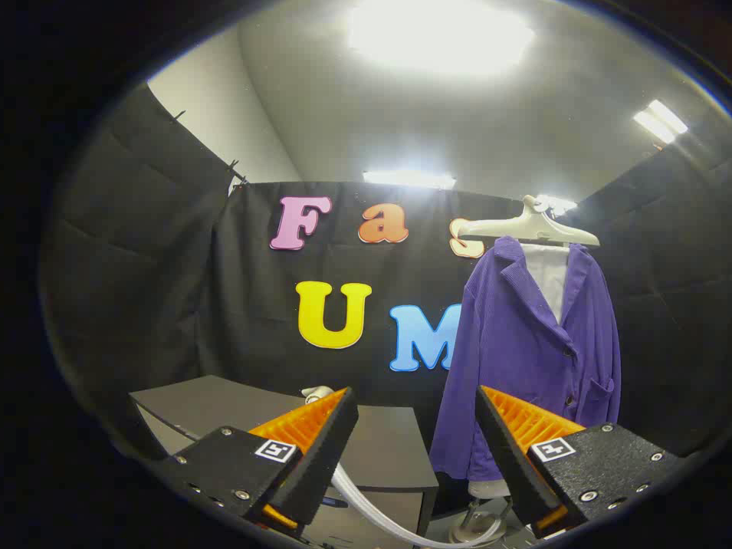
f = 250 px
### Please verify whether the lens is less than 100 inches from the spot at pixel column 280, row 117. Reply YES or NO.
YES

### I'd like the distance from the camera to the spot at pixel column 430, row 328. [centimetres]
Depth: 95.1 centimetres.

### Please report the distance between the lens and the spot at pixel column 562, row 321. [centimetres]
Close to 37.8 centimetres.

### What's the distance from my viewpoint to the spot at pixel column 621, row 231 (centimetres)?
It's about 62.8 centimetres away.

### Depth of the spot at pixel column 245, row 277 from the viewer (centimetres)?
I'd say 99.1 centimetres.

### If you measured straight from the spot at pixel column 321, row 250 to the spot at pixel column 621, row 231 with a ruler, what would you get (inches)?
Straight line: 52.2 inches.

